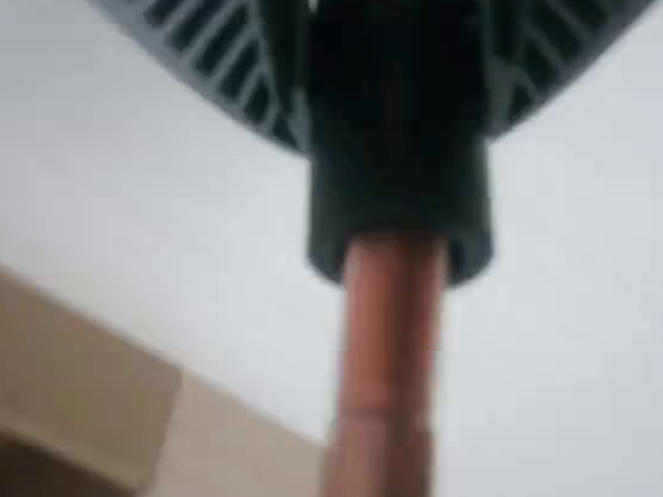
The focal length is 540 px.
Question: Would the sleeve at (399, 193) be more than 5 centimetres from the camera in this shot? (yes/no)
Answer: Yes

Question: I'd like the distance from the camera to the point at (370, 18).
Answer: 7.7 centimetres

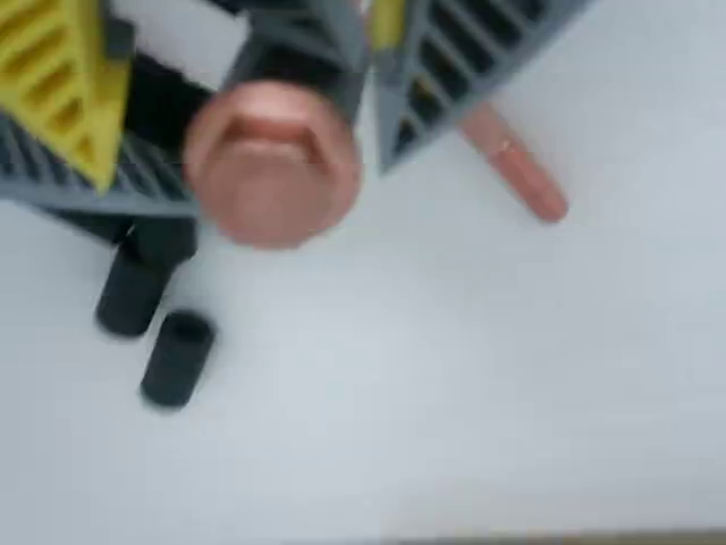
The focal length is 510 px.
Question: Would the point at (394, 249) be more than 60 centimetres from the camera in this shot? (yes/no)
Answer: No

Question: I'd like the distance from the camera to the point at (119, 378).
Answer: 32.1 centimetres

